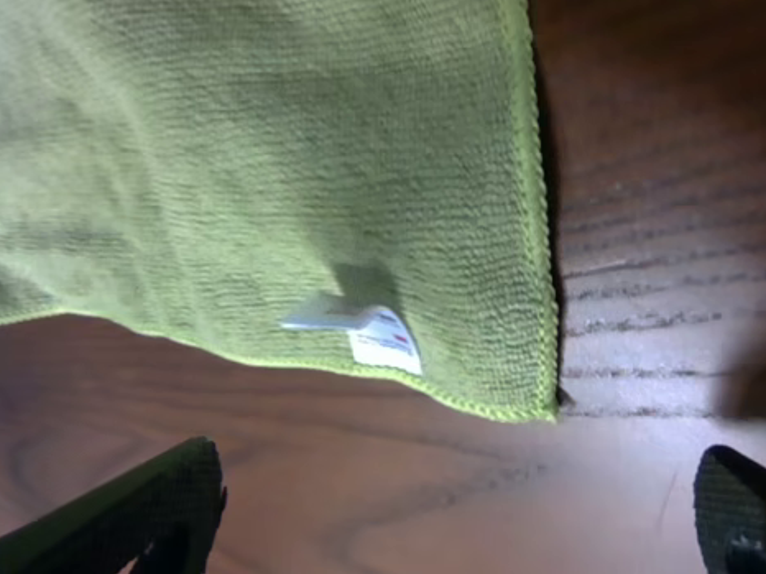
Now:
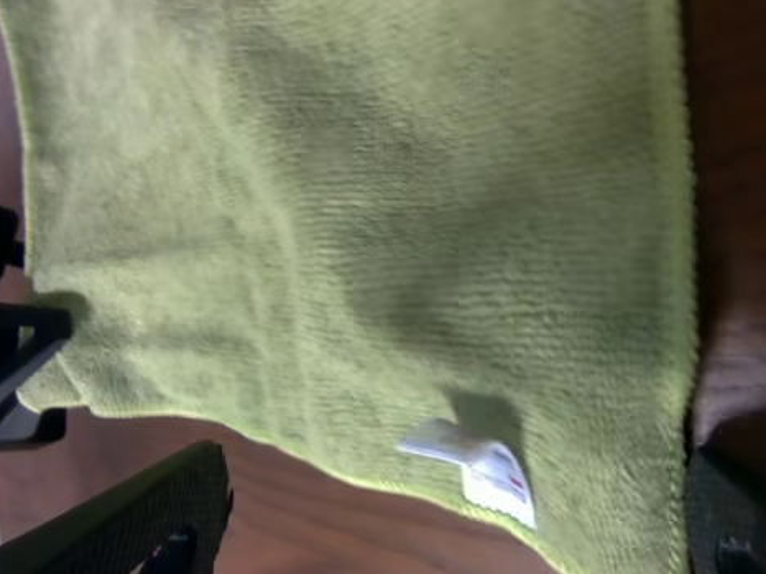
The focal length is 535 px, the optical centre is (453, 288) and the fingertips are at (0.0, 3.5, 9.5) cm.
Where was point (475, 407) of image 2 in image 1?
[355, 276]
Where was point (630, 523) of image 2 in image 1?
[507, 363]
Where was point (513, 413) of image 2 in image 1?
[389, 279]
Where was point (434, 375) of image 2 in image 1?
[313, 247]
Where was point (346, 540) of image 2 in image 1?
[262, 423]
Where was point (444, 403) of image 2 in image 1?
[326, 274]
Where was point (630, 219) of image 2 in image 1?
[480, 81]
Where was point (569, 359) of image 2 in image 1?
[438, 218]
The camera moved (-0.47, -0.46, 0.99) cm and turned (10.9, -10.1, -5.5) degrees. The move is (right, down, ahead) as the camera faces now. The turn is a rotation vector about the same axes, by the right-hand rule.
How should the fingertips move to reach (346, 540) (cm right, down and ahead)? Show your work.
In image 1: (262, 423)
Lens distortion: small
Corrected for the turn = (262, 423) rotated by (-10.9, 10.1, 5.5) degrees = (337, 513)
Shift in y = 513 - 540 = -27 px
Pixels from centre = 513 - 288 = 225 px
Depth = (focal length * move down - pixels from centre * move ahead) / shift = (535 * (-0.46) - 225 * 0.99) / (-27) = (-246.1 - 222.75) / (-27) = -468.85 / (-27) = 17.4 cm
Right of the camera = (x - centre x) * depth / focal length = (346 - 453) * 17.4 / 535 = -3.5 cm
Down from the camera = (y - centre y) * depth / focal length = (540 - 288) * 17.4 / 535 = 8.2 cm
Offset = (right, down, depth) - fingertips = (-3.5, 8.2, 17.4) - (0.0, 3.5, 9.5) = (-3.5, 4.7, 7.9) cm
Between the fingers? no
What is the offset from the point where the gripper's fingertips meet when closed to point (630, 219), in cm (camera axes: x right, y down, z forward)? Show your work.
In image 1: (480, 81)
Lens distortion: small
Corrected for the turn = (480, 81) rotated by (-10.9, 10.1, 5.5) degrees = (587, 195)
Shift in x = 587 - 630 = -43 px
Pixels from centre = 587 - 453 = 134 px
Depth = (focal length * move right - pixels from centre * move ahead) / shift = (535 * (-0.47) - 134 * 0.99) / (-43) = (-251.45 - 132.66) / (-43) = -384.11 / (-43) = 8.9 cm
Right of the camera = (x - centre x) * depth / focal length = (630 - 453) * 8.9 / 535 = 2.9 cm
Down from the camera = (y - centre y) * depth / focal length = (219 - 288) * 8.9 / 535 = -1.1 cm
Offset = (right, down, depth) - fingertips = (2.9, -1.1, 8.9) - (0.0, 3.5, 9.5) = (2.9, -4.6, -0.6) cm
Between the fingers? no
